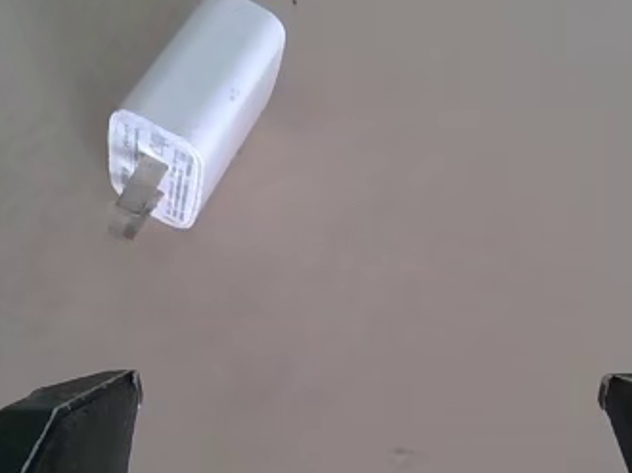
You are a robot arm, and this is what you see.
The distance separating the spot at (351, 408) and the white charger at (196, 106) is roughly 9.1 centimeters.
From the viewpoint of this photo, the spot at (146, 81) is 18.1 centimeters away.
Comparing the white charger at (196, 106) and the spot at (351, 408), the smaller distance from the camera belongs to the white charger at (196, 106).
The estimated distance from the spot at (37, 311) to the spot at (456, 198) is 13.5 centimeters.
